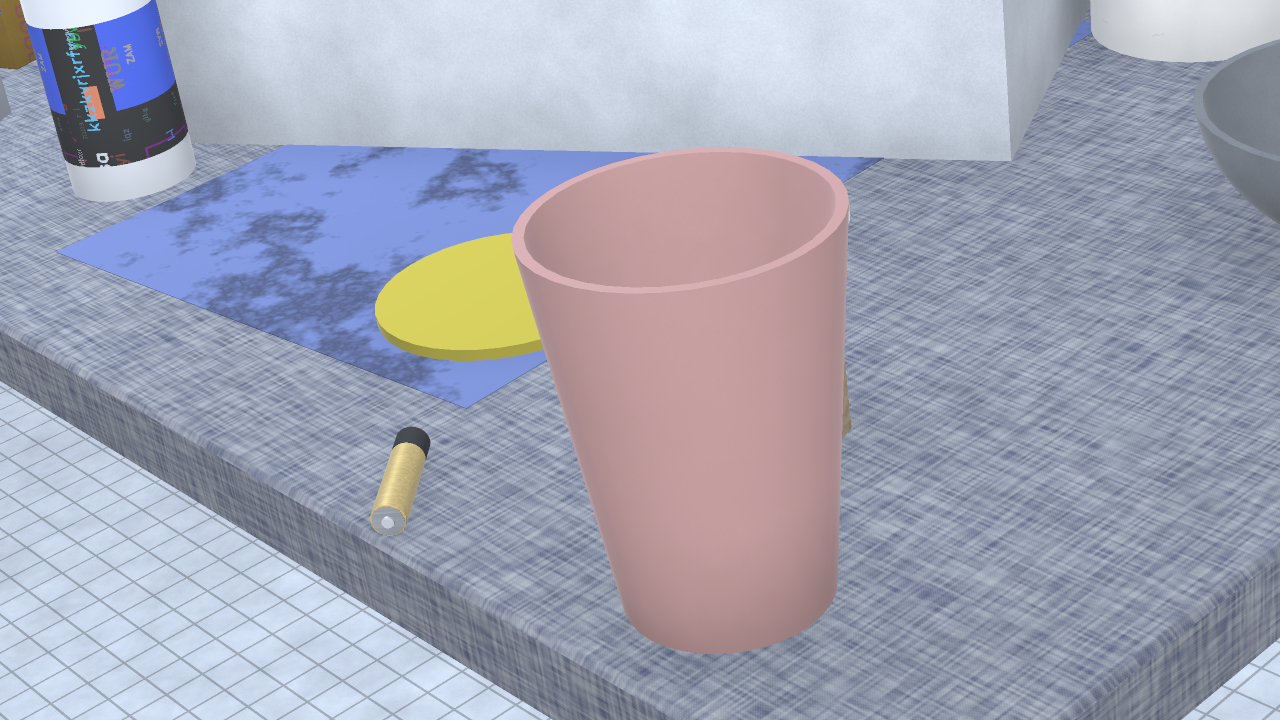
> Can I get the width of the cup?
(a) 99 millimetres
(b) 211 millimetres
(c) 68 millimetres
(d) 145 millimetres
(c) 68 millimetres
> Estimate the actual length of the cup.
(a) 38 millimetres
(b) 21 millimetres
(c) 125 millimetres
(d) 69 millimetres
(c) 125 millimetres
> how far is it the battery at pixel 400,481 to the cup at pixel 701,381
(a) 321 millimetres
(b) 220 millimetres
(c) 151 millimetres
(c) 151 millimetres
